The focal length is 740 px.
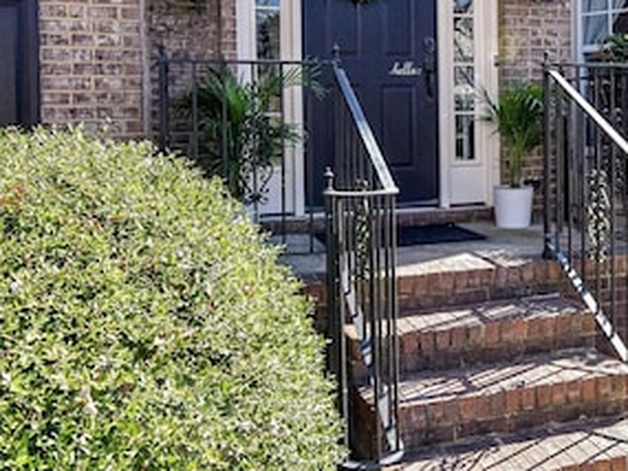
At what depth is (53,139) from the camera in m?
3.22

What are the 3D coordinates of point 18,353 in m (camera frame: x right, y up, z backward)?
(-0.61, -0.23, -1.64)

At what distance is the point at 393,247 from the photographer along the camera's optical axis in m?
2.97

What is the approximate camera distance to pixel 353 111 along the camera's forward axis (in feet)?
11.7

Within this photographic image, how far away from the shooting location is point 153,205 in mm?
2358

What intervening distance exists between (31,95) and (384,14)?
8.34 feet

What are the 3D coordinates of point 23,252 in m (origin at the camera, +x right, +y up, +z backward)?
(-0.72, -0.03, -1.94)

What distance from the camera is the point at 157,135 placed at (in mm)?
4796

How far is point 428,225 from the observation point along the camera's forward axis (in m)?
5.40

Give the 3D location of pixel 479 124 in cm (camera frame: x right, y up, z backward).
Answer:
(129, 87, -567)

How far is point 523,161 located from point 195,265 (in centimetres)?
404

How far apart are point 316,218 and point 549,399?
2396 mm

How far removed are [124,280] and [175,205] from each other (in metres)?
0.56

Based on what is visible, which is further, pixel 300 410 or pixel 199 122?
pixel 199 122

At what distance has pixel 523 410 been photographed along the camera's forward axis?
129 inches

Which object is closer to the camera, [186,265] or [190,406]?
[190,406]

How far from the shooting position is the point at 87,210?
2252 millimetres

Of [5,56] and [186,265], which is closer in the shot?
[186,265]

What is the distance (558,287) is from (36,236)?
2833 millimetres

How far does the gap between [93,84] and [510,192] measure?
2.88 metres

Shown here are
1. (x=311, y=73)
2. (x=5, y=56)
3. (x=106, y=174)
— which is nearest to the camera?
(x=106, y=174)

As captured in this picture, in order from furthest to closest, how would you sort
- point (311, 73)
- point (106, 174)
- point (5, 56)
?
point (311, 73), point (5, 56), point (106, 174)

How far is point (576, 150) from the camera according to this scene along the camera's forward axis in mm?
4028
